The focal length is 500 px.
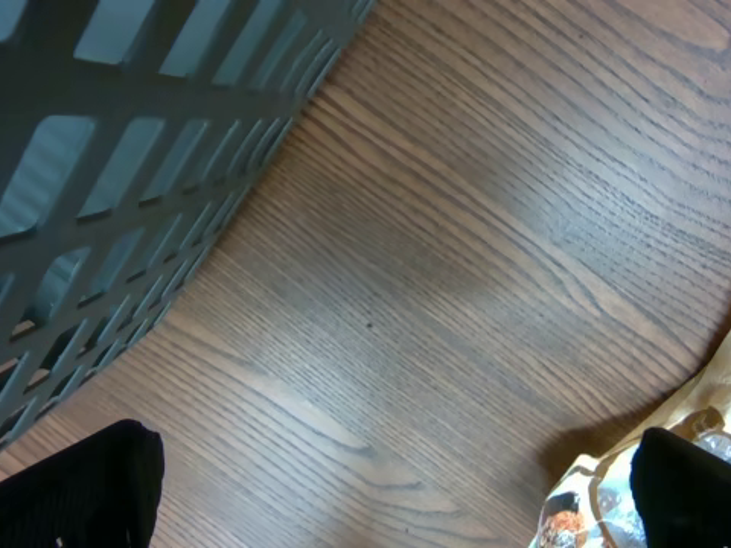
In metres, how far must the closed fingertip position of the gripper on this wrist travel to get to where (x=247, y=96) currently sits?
0.114

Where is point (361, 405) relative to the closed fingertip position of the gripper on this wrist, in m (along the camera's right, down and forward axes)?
(-0.006, 0.046, 0.205)

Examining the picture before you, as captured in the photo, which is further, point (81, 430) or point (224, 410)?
point (81, 430)

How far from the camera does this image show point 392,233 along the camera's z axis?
0.890 feet

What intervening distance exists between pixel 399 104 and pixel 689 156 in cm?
14.5

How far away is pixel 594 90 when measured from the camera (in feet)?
0.768

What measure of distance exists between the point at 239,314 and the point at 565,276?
7.41 inches

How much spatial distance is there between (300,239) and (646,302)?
19.0 centimetres

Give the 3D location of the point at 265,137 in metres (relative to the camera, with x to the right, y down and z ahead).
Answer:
(-0.042, -0.057, 0.210)

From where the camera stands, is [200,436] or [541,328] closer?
[541,328]

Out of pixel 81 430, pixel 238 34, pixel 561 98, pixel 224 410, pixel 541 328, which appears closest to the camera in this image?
pixel 238 34

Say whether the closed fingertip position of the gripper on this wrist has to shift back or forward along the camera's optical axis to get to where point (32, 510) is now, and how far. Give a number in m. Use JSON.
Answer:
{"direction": "back", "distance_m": 0.027}

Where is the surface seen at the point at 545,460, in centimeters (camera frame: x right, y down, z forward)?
(10.6, 11.0, 28.5)

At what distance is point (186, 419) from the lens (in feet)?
1.076

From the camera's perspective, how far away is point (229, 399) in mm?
318

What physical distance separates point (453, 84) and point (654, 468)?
20.7cm

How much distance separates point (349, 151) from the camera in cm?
26.5

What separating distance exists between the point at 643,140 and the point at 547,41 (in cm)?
6.7

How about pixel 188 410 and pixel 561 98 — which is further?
pixel 188 410

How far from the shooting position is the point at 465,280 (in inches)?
10.59

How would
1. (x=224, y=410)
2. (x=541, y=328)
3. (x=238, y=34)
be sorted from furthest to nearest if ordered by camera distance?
(x=224, y=410) > (x=541, y=328) > (x=238, y=34)

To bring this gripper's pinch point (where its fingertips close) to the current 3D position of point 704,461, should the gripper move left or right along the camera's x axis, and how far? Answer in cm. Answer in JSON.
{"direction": "right", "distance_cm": 4.9}

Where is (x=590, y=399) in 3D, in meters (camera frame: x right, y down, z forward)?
(0.126, 0.071, 0.271)

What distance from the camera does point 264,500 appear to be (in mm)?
332

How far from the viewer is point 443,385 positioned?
0.939 ft

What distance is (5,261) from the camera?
0.341 feet

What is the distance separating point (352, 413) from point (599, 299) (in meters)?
0.157
